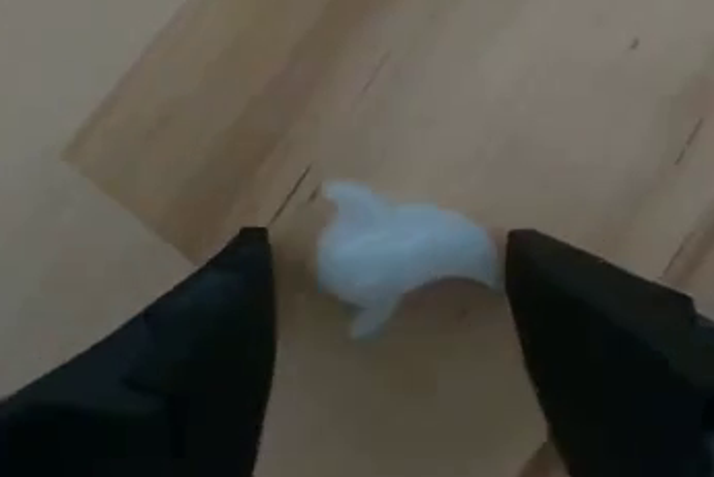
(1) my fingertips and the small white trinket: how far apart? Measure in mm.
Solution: Something like 5mm.
